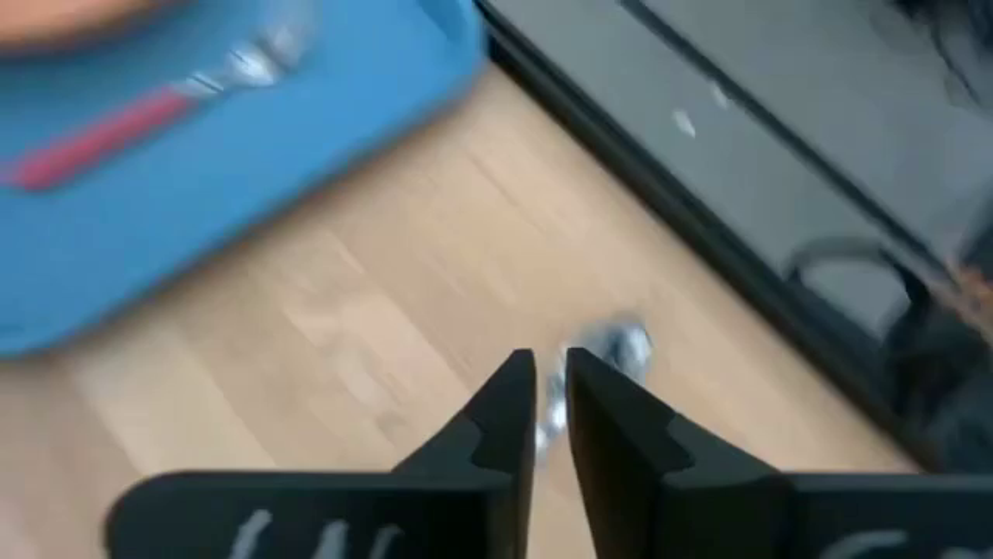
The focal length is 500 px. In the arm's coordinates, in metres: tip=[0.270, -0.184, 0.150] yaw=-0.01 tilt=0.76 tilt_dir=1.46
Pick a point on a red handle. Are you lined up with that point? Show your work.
Red handle: at (78, 152)
Going straight down, the gripper lands at: (487, 437)
Error right in the picture ≈ -0.228 m
Error up in the picture ≈ 0.144 m
Picture right, in the arm's axes = (cos(yaw), sin(yaw)) = (cos(-0.01), sin(-0.01)) = (1.000, -0.010)
Picture up, in the arm's axes = (-sin(yaw), cos(yaw)) = (0.010, 1.000)
Move = error right · picture right + error up · picture up = -0.228 · (1.000, -0.010) + 0.144 · (0.010, 1.000) = (-0.227, 0.146) m
Target = tip + move = (0.270, -0.184) + (-0.227, 0.146) = (0.043, -0.038) m
Distance to move = √((-0.227)² + 0.146²) = 0.270 m
Lined up (within 0.02 m)? 0.270 ≥ 0.02, so no
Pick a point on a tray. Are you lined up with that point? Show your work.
Tray: at (101, 235)
Going straight down, the gripper lands at: (487, 437)
Error right in the picture ≈ -0.210 m
Error up in the picture ≈ 0.099 m
Picture right, in the arm's axes = (cos(yaw), sin(yaw)) = (cos(-0.01), sin(-0.01)) = (1.000, -0.010)
Picture up, in the arm's axes = (-sin(yaw), cos(yaw)) = (0.010, 1.000)
Move = error right · picture right + error up · picture up = -0.210 · (1.000, -0.010) + 0.099 · (0.010, 1.000) = (-0.209, 0.101) m
Target = tip + move = (0.270, -0.184) + (-0.209, 0.101) = (0.061, -0.083) m
Distance to move = √((-0.209)² + 0.101²) = 0.232 m
Lined up (within 0.02 m)? 0.232 ≥ 0.02, so no
